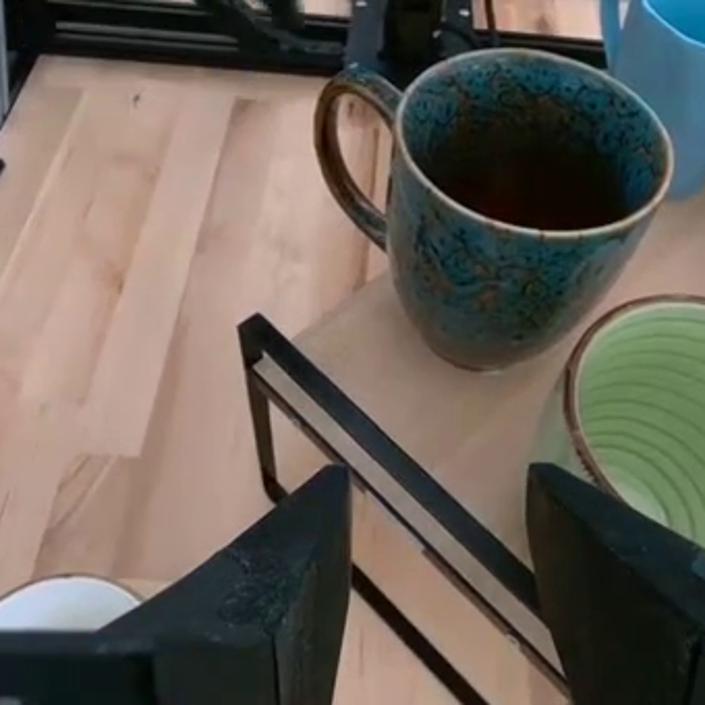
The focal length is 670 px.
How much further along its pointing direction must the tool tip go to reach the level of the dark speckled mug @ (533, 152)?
7.8 inches
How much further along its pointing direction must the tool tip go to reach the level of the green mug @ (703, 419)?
4.5 inches
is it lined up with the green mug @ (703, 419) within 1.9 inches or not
no
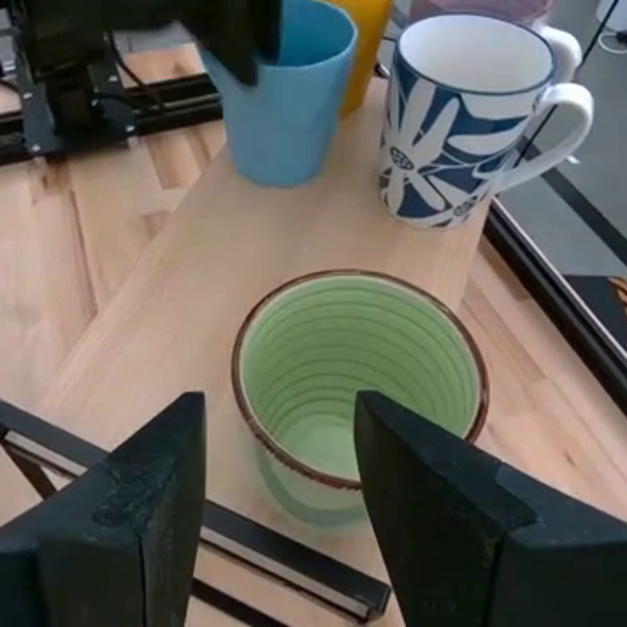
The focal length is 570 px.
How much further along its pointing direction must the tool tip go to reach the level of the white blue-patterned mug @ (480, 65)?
9.5 inches
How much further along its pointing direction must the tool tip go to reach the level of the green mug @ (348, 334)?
4.9 inches
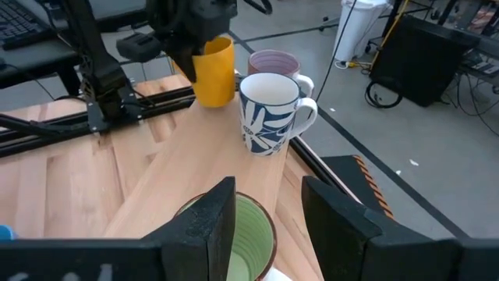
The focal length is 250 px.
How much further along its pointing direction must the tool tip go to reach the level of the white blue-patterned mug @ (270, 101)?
9.3 inches
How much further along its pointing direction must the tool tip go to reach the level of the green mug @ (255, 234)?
3.6 inches
